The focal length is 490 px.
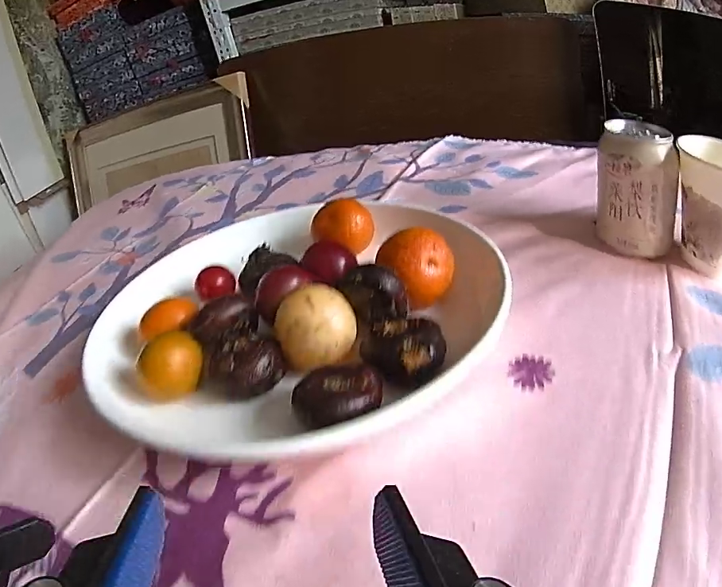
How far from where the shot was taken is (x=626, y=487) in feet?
0.570

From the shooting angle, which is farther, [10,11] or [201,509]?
[10,11]

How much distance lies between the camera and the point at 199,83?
128.5 centimetres

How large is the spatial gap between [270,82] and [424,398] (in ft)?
3.816

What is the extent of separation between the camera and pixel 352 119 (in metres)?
1.154

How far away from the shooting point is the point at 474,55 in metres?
1.004

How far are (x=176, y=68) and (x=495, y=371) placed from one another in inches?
54.56

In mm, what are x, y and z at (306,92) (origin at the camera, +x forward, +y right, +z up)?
(1153, -117, 506)

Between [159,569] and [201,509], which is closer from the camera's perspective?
[159,569]

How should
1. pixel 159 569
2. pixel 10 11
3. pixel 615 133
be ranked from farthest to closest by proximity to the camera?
1. pixel 10 11
2. pixel 615 133
3. pixel 159 569

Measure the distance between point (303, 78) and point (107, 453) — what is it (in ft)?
3.626

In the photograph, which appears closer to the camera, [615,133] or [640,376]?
[640,376]

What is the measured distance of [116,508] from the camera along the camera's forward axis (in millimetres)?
200

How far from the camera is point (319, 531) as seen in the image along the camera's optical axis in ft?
0.597

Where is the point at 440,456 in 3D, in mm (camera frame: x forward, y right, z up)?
(208, 37, -70)

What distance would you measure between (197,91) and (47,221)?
66.4 cm

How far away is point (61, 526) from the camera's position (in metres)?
0.192

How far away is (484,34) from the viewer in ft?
3.199

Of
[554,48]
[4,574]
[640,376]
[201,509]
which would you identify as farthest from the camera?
[554,48]

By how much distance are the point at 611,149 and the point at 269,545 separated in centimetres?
32.0

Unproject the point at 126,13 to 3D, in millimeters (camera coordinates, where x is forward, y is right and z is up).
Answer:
(1239, -673, 922)

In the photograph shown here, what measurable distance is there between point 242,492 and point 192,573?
45mm

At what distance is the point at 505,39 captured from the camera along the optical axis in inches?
37.99
